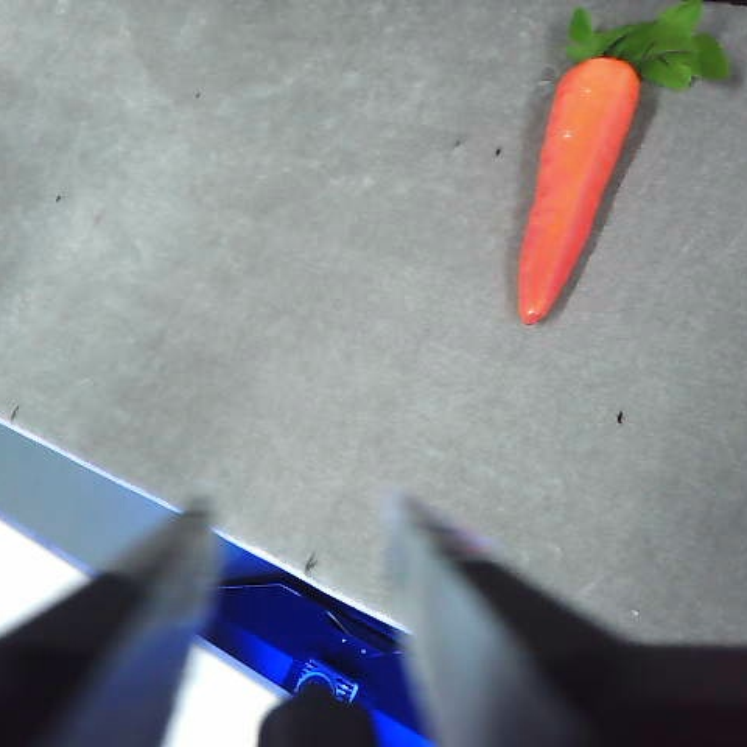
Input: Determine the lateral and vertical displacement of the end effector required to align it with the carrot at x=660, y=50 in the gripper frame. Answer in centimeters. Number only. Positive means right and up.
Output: 18, 10
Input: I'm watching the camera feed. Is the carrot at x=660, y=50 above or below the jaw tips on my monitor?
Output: above
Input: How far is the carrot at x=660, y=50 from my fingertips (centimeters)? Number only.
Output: 34
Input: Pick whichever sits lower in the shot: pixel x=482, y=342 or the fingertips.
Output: the fingertips
